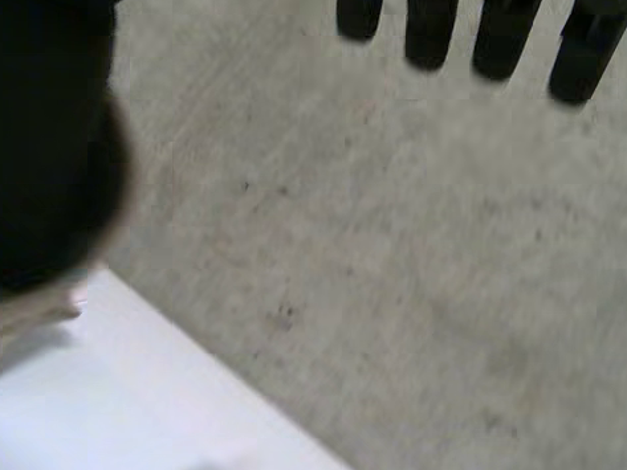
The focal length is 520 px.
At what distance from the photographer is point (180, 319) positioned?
52.1 cm

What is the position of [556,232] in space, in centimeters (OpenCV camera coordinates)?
(21.6, -0.2, 45.4)

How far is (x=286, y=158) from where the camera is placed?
1.732ft

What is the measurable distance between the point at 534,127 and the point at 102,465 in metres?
0.434

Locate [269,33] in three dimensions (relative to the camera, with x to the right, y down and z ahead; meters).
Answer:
(-0.046, -0.214, 0.560)

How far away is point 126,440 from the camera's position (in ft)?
0.873

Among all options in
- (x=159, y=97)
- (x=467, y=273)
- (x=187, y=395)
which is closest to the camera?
(x=187, y=395)

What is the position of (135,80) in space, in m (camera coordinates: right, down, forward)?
(-0.196, -0.172, 0.589)

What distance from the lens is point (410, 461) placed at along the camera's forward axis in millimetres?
447

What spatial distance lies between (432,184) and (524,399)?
0.207 meters

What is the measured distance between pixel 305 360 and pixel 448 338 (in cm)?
13.2

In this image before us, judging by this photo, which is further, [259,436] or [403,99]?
[403,99]

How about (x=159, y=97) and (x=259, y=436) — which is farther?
(x=159, y=97)

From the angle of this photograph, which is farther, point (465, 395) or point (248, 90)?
point (248, 90)

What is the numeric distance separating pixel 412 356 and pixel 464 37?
1.025 ft

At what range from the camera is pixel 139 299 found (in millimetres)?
522

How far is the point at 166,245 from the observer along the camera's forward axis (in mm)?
541

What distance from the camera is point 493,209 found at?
0.470 meters

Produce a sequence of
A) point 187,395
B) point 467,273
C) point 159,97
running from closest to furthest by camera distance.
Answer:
point 187,395, point 467,273, point 159,97

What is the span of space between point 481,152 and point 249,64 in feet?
0.849

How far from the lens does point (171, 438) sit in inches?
11.71

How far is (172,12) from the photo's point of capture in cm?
59.4

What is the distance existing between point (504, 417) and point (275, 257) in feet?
0.829
